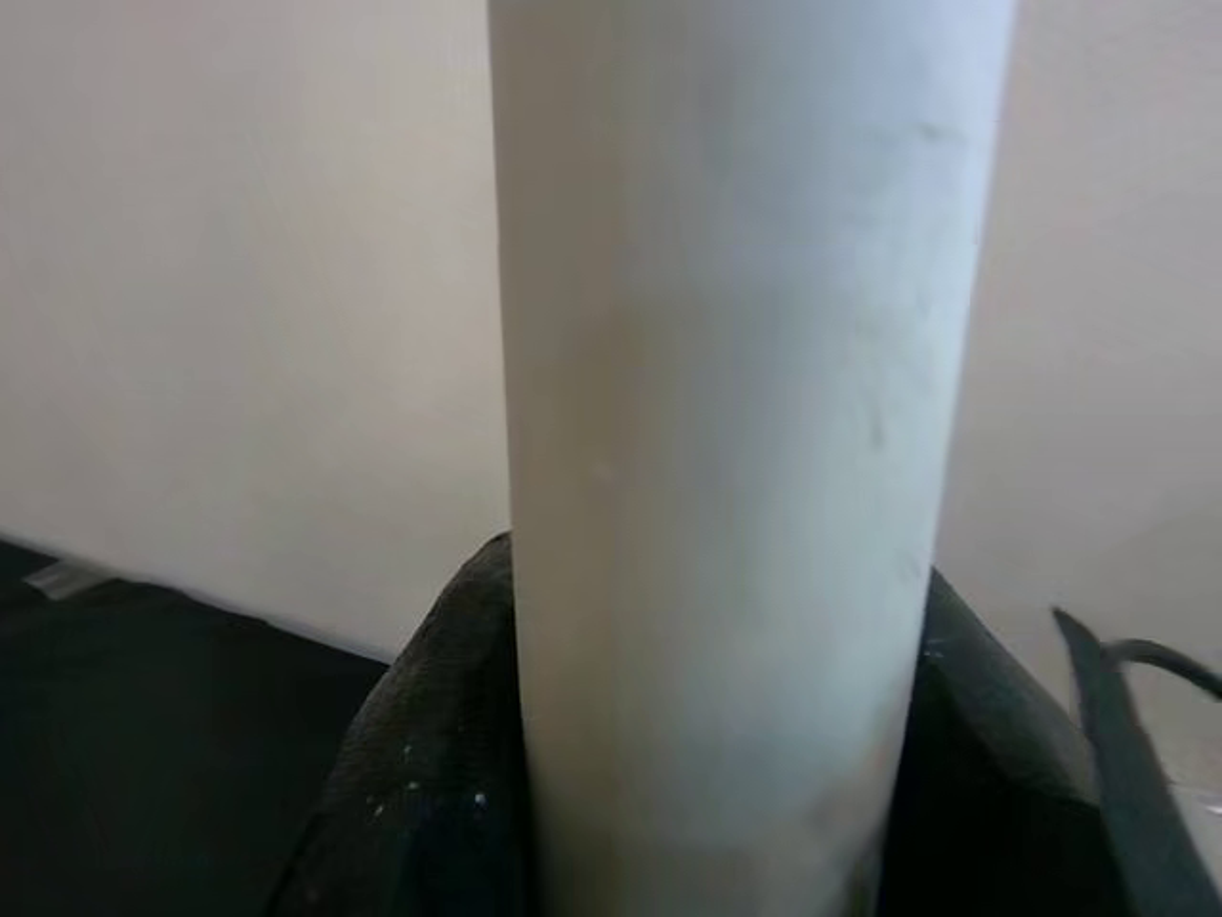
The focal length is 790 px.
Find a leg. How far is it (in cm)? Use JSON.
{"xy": [747, 442], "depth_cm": 5.3}
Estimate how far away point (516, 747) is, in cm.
6.5
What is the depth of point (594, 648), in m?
0.06
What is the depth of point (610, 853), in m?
0.06
